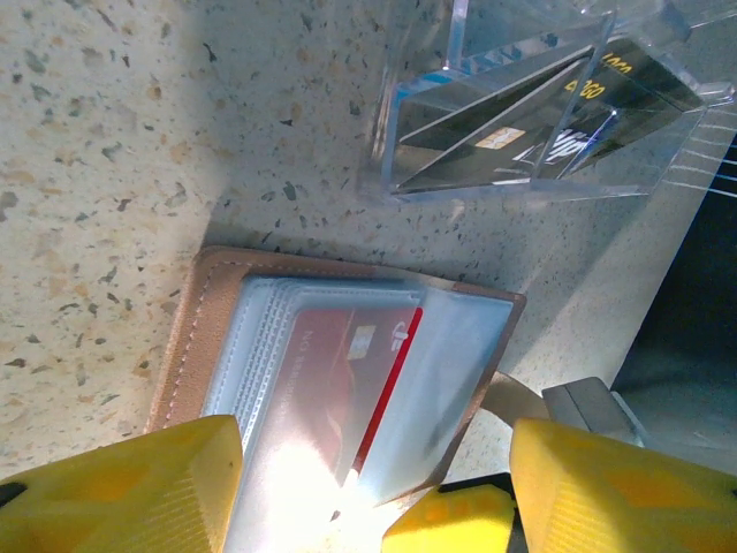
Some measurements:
**Which has the larger distance to the camera, the point at (684, 264) or the point at (66, 386)? Tell me briefly.**
The point at (684, 264), it's more distant.

**Estimate the real-world distance between the point at (247, 194) and the point at (468, 406). [centimeters] Tell me briefly.**
It comes to 15.8 cm.

**How long would a straight line from the point at (684, 264) to the point at (82, 318) be (centimeters)? Tell me briefly.**
67.0 cm

